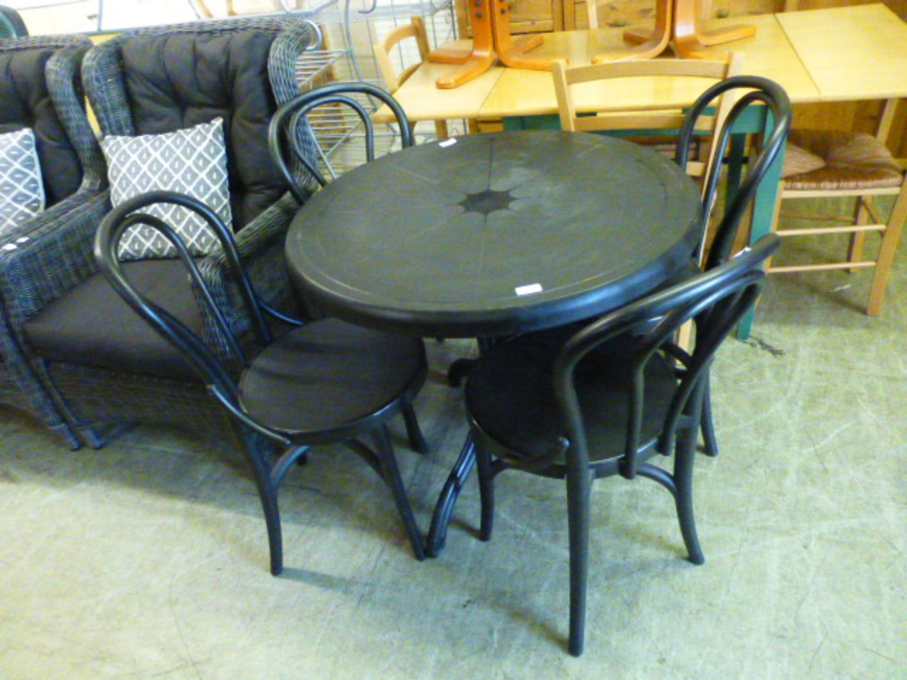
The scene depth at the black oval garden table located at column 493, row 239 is 1.59 metres.
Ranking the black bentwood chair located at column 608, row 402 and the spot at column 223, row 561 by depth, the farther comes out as the spot at column 223, row 561.
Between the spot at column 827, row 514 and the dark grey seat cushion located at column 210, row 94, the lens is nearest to the spot at column 827, row 514.
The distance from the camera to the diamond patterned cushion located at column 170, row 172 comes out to 2.21 metres.
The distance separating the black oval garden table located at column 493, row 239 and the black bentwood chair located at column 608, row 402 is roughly 0.40 metres.
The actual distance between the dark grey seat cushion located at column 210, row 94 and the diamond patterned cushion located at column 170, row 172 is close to 0.25 metres.
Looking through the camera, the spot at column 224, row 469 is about 2.25 metres away.
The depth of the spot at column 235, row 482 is 2.20 metres.
